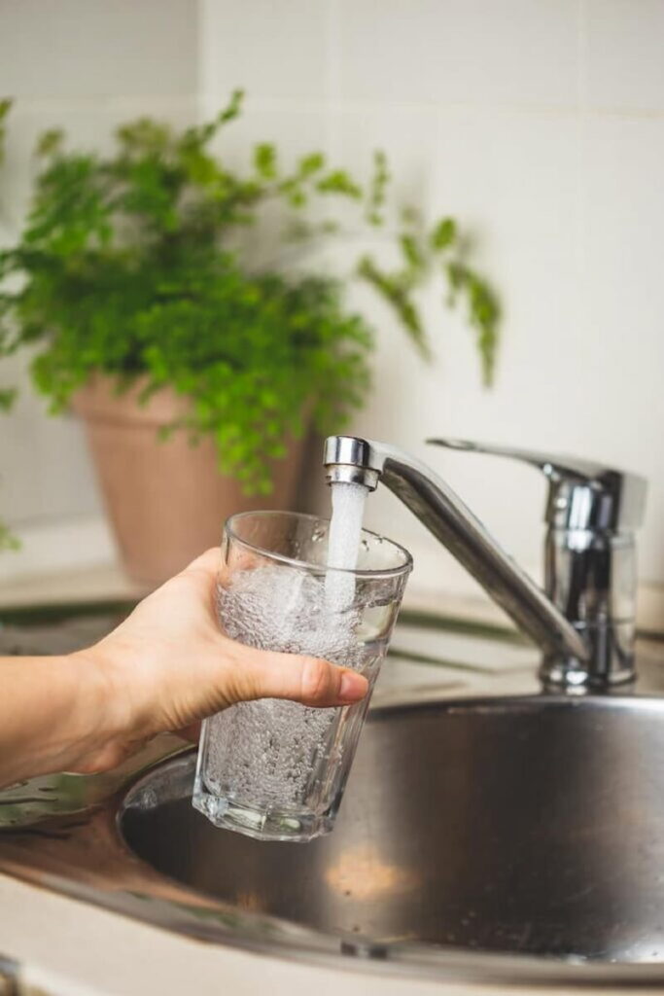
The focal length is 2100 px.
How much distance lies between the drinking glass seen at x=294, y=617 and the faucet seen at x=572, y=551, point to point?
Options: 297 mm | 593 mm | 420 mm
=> 297 mm
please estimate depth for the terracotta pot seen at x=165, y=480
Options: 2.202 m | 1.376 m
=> 1.376 m
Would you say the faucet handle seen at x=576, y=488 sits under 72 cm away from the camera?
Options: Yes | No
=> No
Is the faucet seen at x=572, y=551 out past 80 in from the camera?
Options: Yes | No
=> No
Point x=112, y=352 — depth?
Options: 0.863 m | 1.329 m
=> 1.329 m
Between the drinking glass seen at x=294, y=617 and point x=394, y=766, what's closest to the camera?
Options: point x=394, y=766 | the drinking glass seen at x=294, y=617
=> the drinking glass seen at x=294, y=617
